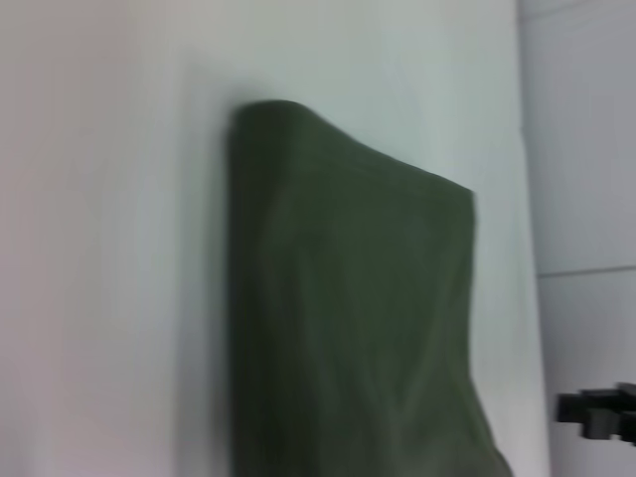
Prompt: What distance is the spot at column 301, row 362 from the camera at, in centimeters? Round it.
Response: 24 cm

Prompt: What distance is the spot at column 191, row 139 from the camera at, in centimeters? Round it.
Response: 24 cm

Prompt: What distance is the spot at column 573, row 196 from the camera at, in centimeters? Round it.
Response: 83 cm

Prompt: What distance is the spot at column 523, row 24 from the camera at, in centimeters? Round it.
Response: 89 cm

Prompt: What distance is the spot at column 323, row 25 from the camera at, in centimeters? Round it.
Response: 35 cm

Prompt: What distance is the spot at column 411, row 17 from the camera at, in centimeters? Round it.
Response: 48 cm

